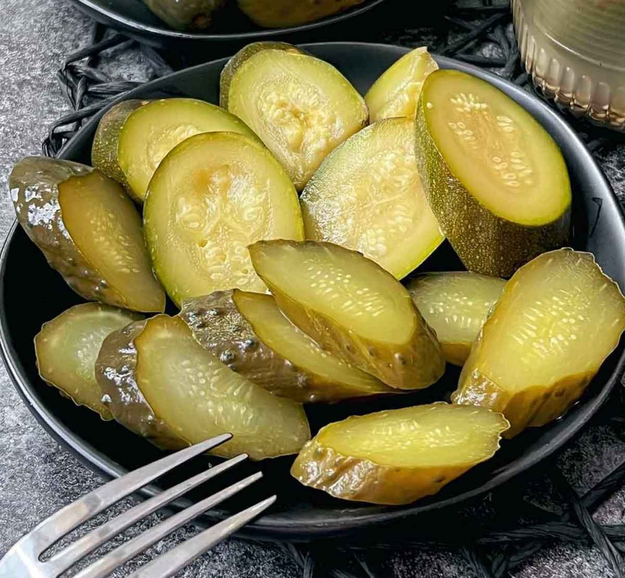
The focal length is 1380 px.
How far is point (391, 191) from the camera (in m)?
0.386
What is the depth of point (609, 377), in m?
0.335
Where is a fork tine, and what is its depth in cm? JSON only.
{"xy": [112, 493], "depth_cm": 31.9}
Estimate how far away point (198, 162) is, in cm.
38.0
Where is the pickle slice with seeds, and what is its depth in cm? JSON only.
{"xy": [399, 451], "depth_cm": 31.1}
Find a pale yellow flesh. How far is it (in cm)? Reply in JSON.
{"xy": [416, 435], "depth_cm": 31.6}
